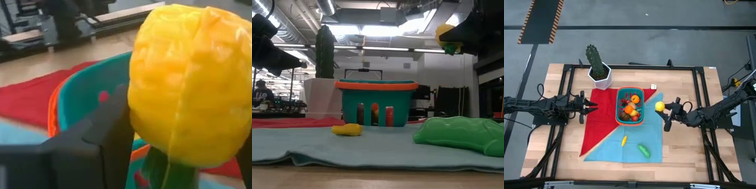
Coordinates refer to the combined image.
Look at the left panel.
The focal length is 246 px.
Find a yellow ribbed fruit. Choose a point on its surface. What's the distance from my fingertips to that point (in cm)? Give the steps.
Where the fingertips would meet: at (179, 102), depth ≈ 10.9 cm
Yellow ribbed fruit: at (197, 80), depth ≈ 7.0 cm
Ahead = object depth − fingertip depth = 7.0 − 10.9 = -3.9 cm
Right of the fingertips ≈ 0.2 cm
Down from the fingertips ≈ -1.3 cm
Distance = √(ahead² + right² + down²) = √((-3.9)² + 0.2² + (-1.3)²) = 4.1 cm
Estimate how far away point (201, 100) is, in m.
0.071
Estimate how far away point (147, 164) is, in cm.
9.5
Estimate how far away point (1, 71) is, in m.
0.545
